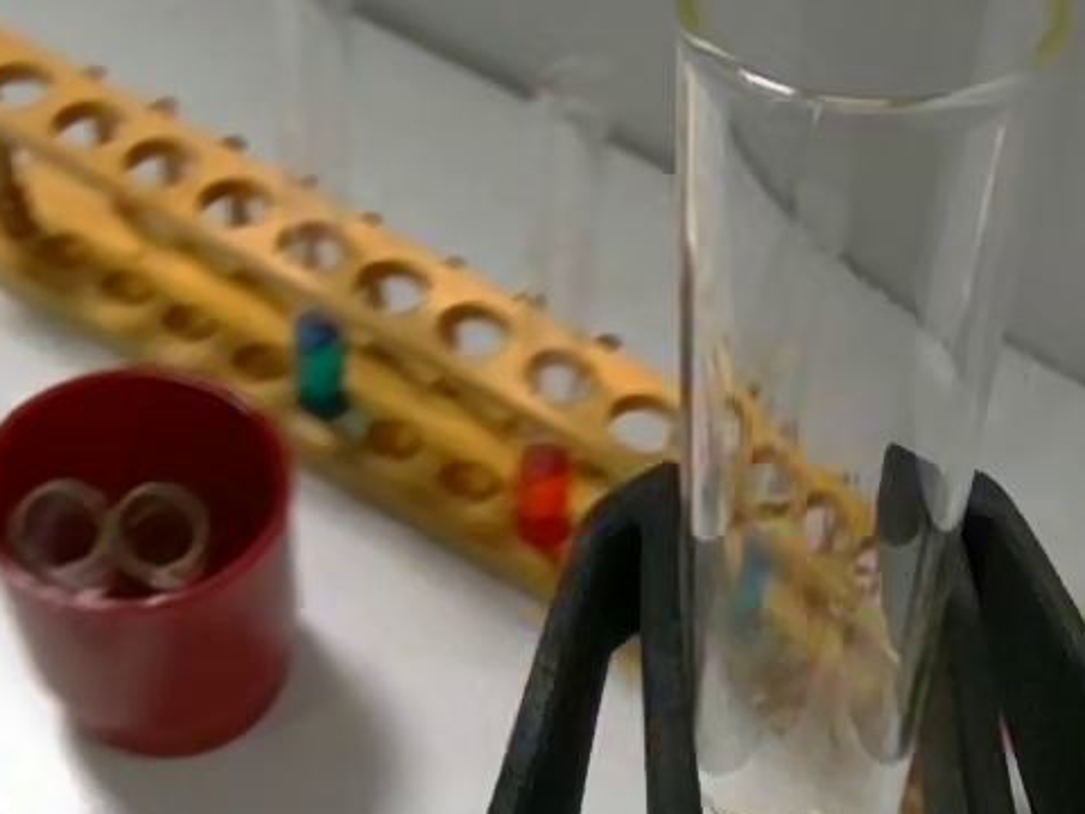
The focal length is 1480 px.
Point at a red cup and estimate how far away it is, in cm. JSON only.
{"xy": [166, 663], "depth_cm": 38.4}
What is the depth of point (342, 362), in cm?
48.7
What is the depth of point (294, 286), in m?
0.437
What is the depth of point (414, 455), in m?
0.506
